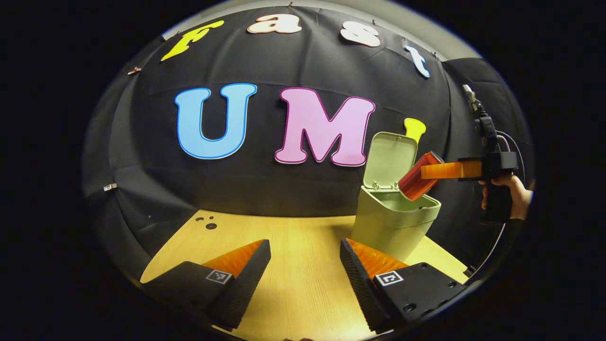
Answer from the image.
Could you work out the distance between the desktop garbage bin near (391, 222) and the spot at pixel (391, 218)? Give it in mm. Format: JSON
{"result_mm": 12}
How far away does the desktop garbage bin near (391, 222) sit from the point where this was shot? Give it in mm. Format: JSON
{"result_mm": 292}
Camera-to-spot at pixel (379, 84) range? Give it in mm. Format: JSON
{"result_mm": 466}
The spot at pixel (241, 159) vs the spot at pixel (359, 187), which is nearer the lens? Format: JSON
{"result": "spot at pixel (241, 159)"}
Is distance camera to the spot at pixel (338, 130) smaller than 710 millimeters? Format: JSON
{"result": true}
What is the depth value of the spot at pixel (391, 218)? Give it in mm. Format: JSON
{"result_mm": 292}
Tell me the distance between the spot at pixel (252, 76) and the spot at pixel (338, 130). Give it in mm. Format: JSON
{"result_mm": 381}
